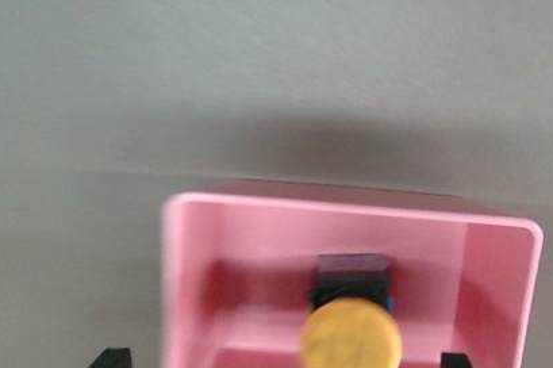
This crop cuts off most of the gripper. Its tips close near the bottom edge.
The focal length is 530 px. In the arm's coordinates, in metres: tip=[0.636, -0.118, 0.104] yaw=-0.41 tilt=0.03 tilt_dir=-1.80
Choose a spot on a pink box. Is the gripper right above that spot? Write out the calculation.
Pink box: pixel (242, 241)
Spot straight below the gripper: (301, 260)
Error right in the picture ≈ -0.030 m
Error up in the picture ≈ 0.011 m
Picture right, in the arm's axes = (cos(yaw), sin(yaw)) = (cos(-0.41), sin(-0.41)) = (0.917, -0.399)
Picture up, in the arm's axes = (-sin(yaw), cos(yaw)) = (0.399, 0.917)
Move = error right × picture right + error up × picture up = -0.030 × (0.917, -0.399) + 0.011 × (0.399, 0.917) = (-0.023, 0.022) m
New position = tip + move = (0.636, -0.118) + (-0.023, 0.022) = (0.613, -0.096) m
Distance to move = √((-0.023)² + 0.022²) = 0.032 m
Lined up (within 0.02 m)? 0.032 ≥ 0.02, so no
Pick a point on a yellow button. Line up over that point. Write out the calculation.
Yellow button: pixel (350, 338)
Spot straight below the gripper: (301, 260)
Error right in the picture ≈ 0.021 m
Error up in the picture ≈ -0.007 m
Picture right, in the arm's axes = (cos(yaw), sin(yaw)) = (cos(-0.41), sin(-0.41)) = (0.917, -0.399)
Picture up, in the arm's axes = (-sin(yaw), cos(yaw)) = (0.399, 0.917)
Move = error right × picture right + error up × picture up = 0.021 × (0.917, -0.399) + (-0.007) × (0.399, 0.917) = (0.016, -0.015) m
New position = tip + move = (0.636, -0.118) + (0.016, -0.015) = (0.652, -0.133) m
Distance to move = √(0.016² + (-0.015)²) = 0.022 m
Lined up before the move (within 0.02 m)? 0.022 ≥ 0.02, so no
